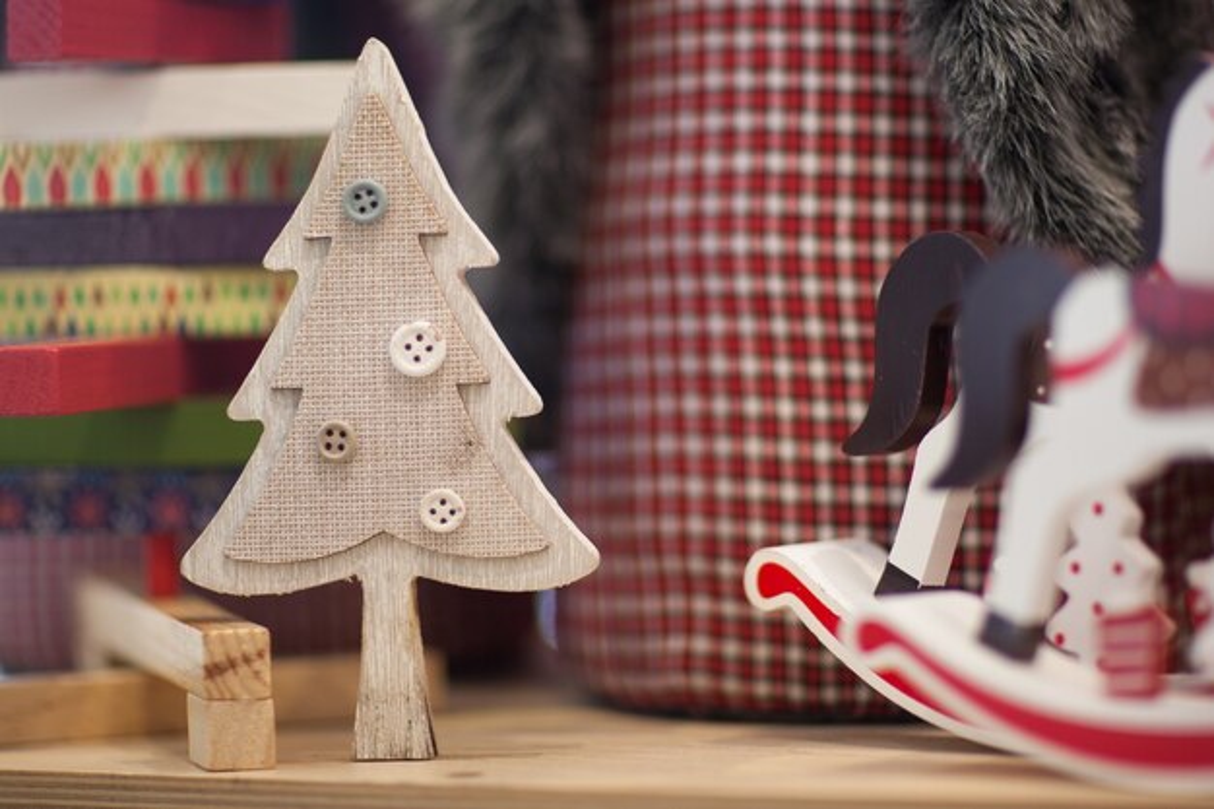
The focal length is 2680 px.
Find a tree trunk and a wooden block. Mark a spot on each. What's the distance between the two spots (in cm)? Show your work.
Tree trunk: at (392, 674), depth ≈ 58.9 cm
Wooden block: at (175, 641), depth ≈ 61.9 cm
Difference across the image ≈ 5.3 cm
Depth difference = 61.9 - 58.9 = 3.0 cm
Distance = √(difference across the image² + depth difference²) = √(5.3² + 3.0²) = 6.1 cm
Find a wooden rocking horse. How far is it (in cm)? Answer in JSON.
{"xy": [889, 431], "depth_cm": 59.2}
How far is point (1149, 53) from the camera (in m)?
0.64
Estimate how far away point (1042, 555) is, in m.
0.53
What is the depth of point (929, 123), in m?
0.66
